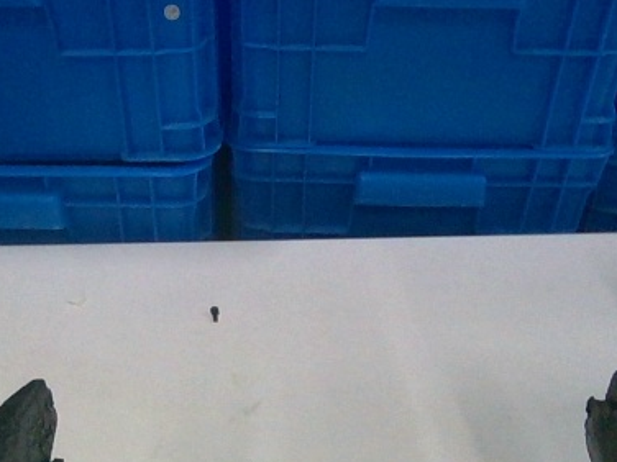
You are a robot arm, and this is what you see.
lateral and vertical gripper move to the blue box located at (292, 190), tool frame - right: 0.8cm and down: 17.1cm
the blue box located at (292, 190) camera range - 54.3cm
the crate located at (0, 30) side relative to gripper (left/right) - left
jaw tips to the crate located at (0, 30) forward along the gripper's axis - 37.3cm
